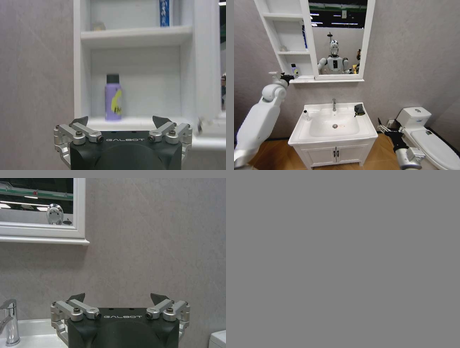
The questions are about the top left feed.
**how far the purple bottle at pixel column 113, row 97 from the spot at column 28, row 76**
28.2 cm

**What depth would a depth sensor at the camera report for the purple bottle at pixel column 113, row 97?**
32.3 cm

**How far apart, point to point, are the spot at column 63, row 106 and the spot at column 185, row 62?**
35.1 cm

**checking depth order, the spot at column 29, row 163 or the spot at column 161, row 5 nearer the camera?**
the spot at column 161, row 5

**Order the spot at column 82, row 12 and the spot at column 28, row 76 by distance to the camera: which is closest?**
the spot at column 82, row 12

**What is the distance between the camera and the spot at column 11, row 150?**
41.8 cm

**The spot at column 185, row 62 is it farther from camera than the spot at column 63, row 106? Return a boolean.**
false

